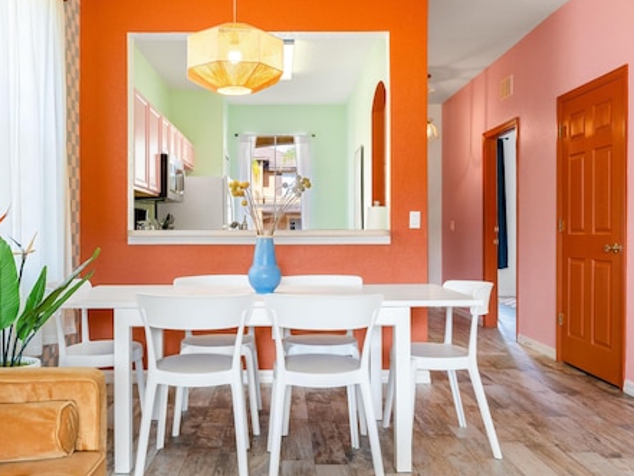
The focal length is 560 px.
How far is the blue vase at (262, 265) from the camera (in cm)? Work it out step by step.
Endpoints: (264, 236), (264, 294)
Real size ≈ 27.4 cm
Size in the image = 294 − 236 = 58 px
Distance = focal length × real size / size in the image = 560 × 27.4 / 58 = 264.6 cm
